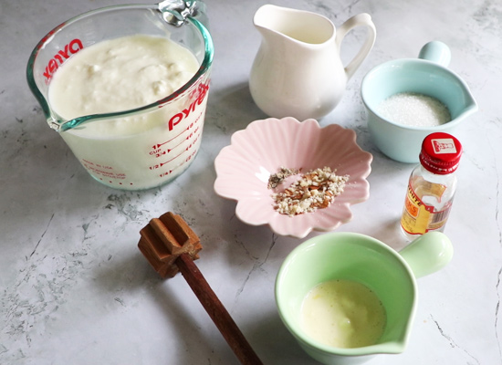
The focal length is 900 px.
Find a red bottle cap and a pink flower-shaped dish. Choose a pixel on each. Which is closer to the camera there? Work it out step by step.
Red bottle cap: pixel (440, 153), depth ≈ 51.2 cm
Pink flower-shaped dish: pixel (291, 154), depth ≈ 60.2 cm
Comparison: 51.2 < 60.2
Answer: red bottle cap
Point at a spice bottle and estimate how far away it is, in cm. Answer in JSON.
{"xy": [432, 186], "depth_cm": 54.5}
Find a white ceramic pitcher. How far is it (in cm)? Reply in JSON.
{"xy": [302, 62], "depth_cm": 59.2}
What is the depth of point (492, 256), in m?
0.559
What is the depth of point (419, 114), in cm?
60.3
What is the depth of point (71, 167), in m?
0.622
